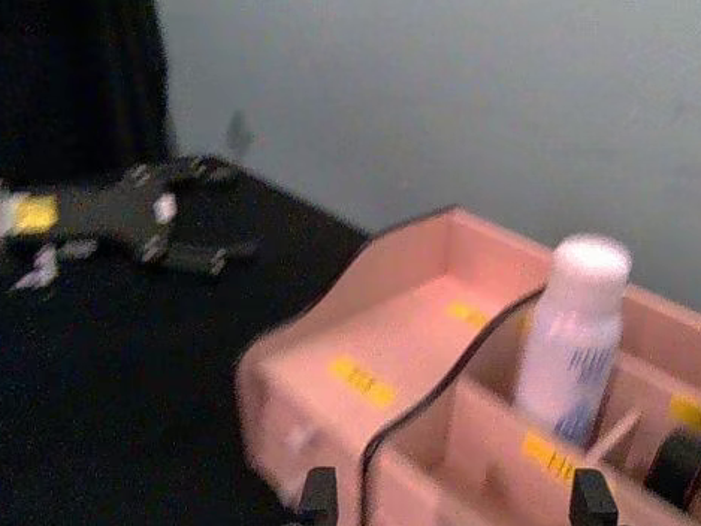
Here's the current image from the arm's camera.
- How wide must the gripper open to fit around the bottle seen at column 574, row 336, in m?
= 0.042
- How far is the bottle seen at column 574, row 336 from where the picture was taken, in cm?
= 27.2
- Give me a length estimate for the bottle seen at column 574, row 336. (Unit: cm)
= 9.9
